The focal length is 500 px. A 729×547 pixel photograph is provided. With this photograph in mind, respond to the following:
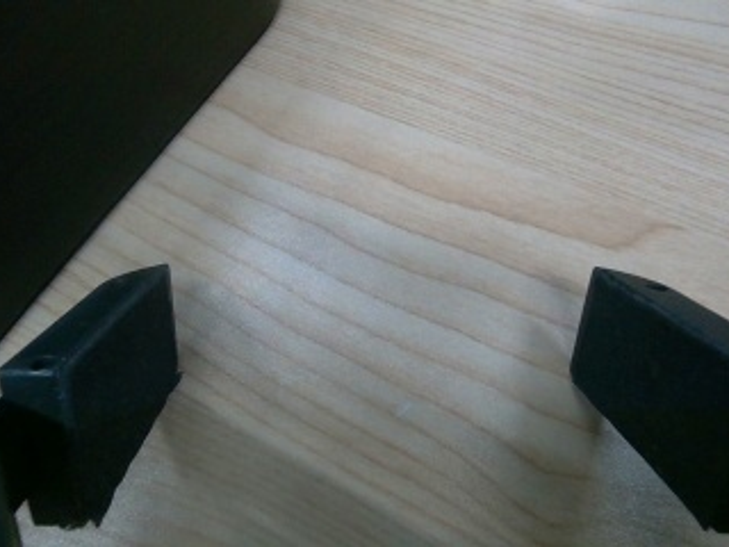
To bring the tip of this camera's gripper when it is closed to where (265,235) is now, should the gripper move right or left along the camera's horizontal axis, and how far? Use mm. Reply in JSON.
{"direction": "left", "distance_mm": 23}

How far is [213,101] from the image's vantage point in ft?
0.438

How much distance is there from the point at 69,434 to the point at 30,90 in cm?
6.1

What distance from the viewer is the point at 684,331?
0.230 feet

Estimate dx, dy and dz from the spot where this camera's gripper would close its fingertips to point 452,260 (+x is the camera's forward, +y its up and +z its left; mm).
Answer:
(2, 9, -20)

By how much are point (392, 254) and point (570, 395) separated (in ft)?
0.154

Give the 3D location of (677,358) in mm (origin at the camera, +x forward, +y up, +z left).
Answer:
(71, -12, -43)

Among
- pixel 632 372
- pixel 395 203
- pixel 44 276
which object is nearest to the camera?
pixel 632 372

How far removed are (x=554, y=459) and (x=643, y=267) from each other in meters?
0.050

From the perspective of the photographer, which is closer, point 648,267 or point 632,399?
point 632,399

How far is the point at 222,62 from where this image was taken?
0.132m

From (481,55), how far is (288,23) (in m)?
0.059

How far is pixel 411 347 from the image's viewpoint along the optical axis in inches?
4.14

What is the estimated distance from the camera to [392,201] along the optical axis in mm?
122

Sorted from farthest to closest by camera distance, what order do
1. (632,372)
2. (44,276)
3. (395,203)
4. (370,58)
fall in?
(370,58) > (395,203) > (44,276) > (632,372)

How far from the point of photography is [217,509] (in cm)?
8.8

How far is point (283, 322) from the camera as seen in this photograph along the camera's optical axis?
4.15 inches

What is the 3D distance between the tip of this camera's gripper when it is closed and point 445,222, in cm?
2.8

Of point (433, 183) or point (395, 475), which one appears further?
point (433, 183)

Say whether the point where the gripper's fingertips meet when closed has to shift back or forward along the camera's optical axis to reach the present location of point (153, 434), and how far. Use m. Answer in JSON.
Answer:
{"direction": "back", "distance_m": 0.020}

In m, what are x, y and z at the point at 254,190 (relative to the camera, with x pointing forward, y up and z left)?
(0.121, 0.021, 0.027)

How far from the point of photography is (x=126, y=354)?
0.070 metres

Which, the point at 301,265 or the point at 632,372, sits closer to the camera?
the point at 632,372

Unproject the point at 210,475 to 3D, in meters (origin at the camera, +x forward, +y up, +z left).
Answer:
(0.090, -0.038, 0.029)

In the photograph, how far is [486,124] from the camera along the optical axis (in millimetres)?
135

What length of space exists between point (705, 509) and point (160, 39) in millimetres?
128
